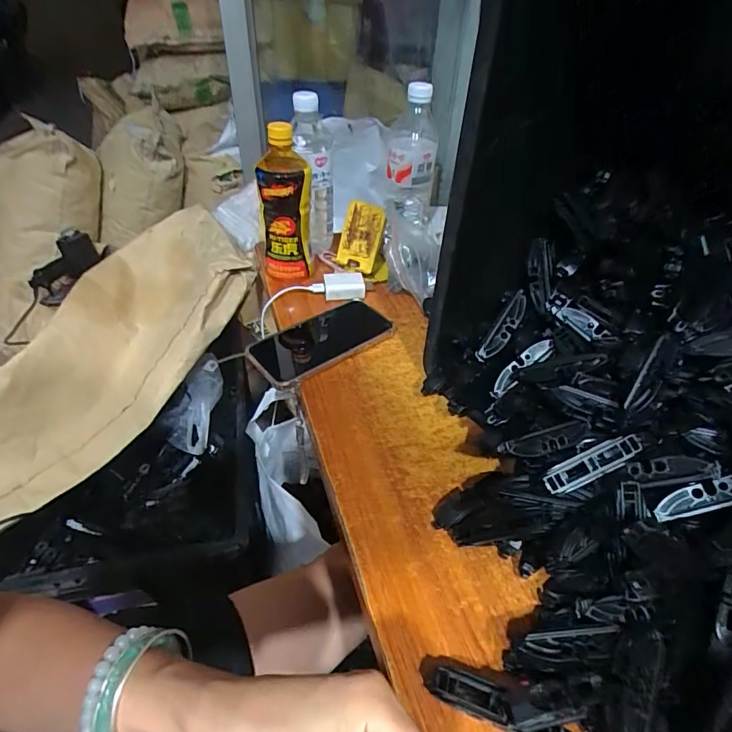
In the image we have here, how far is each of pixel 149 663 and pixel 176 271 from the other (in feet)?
2.205

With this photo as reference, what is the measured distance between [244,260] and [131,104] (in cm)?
147.0

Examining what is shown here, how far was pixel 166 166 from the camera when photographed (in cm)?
119.8

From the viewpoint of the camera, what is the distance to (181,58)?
1.584 meters

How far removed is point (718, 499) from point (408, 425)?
244mm

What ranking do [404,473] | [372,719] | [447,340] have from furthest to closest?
[447,340] > [404,473] > [372,719]

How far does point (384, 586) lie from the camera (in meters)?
0.326

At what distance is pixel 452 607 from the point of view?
1.034ft

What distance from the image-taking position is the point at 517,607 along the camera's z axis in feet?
1.042

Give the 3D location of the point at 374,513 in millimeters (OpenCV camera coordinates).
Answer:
(7, 123, 367)

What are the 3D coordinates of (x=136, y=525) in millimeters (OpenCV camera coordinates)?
(-366, 254, 706)

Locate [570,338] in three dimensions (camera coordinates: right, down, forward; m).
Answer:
(0.185, -0.025, 0.401)

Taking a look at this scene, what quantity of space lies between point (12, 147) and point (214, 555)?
4.401 ft

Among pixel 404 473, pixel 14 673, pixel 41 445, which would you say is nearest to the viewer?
pixel 14 673

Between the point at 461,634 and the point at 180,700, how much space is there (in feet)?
0.588

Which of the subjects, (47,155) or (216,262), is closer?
(216,262)

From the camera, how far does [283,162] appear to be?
563 mm

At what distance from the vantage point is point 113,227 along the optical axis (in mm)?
1322

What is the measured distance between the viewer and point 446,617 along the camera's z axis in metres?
0.311

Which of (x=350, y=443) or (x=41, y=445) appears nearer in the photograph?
(x=350, y=443)

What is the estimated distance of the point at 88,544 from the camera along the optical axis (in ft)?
2.289

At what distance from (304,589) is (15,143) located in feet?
4.917

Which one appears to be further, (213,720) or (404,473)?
(404,473)
